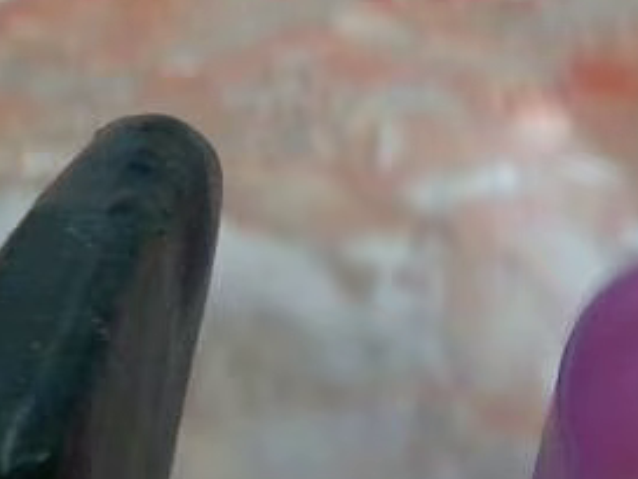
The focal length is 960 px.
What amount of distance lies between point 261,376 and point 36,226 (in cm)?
17.2

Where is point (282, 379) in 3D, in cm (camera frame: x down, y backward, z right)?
(3.4, -24.6, -0.9)

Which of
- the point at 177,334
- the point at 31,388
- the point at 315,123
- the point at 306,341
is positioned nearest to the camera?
the point at 31,388

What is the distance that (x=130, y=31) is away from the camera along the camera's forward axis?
0.322 metres

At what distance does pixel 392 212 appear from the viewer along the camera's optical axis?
280 mm

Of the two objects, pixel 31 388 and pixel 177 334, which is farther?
pixel 177 334

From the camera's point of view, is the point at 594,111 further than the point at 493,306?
Yes

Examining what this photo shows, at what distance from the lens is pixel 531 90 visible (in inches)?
12.47

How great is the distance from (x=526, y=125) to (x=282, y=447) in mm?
135

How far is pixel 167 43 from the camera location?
12.58 inches

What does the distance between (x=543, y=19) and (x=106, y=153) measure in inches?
11.04

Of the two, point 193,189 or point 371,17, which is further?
point 371,17

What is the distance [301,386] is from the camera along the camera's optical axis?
0.803 feet

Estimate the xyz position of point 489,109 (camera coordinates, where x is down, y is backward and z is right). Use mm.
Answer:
(-43, -309, 56)

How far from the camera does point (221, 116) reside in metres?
0.300

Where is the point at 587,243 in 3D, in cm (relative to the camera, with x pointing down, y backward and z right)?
(0.1, -27.8, 7.9)

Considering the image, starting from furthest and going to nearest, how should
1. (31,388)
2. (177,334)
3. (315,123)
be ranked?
1. (315,123)
2. (177,334)
3. (31,388)

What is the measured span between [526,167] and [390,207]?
0.155 ft

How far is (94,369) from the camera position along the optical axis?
0.213ft

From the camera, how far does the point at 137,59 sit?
314 millimetres

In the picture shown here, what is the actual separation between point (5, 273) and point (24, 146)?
227 millimetres

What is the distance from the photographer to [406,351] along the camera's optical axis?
252 millimetres

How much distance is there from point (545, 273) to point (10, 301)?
0.218 meters
